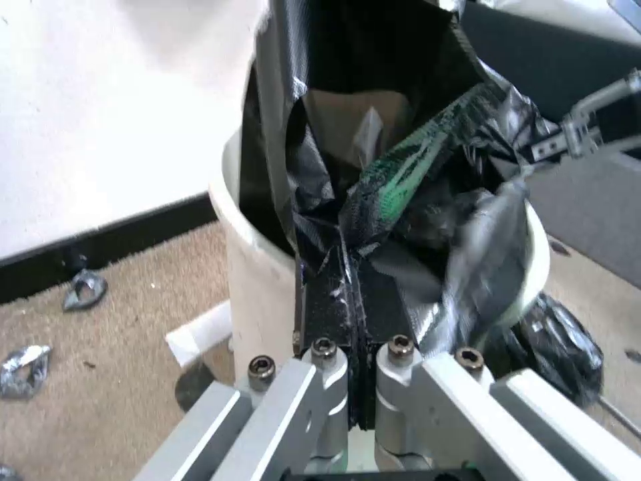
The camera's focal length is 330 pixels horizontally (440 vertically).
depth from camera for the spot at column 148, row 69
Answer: The camera is 454 mm from the spot at column 148, row 69.
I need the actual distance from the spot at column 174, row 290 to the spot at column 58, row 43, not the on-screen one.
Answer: About 273 mm.
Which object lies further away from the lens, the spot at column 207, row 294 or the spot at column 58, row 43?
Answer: The spot at column 207, row 294 is deeper.
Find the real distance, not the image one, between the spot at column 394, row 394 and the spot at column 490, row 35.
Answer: About 1034 mm apart.
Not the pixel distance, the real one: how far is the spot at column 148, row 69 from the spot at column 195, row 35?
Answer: My estimate is 80 mm.
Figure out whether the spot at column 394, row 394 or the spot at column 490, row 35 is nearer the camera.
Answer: The spot at column 394, row 394 is in front.
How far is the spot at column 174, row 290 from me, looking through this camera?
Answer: Looks like 500 mm.
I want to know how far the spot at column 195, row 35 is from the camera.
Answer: It's 482 mm away.
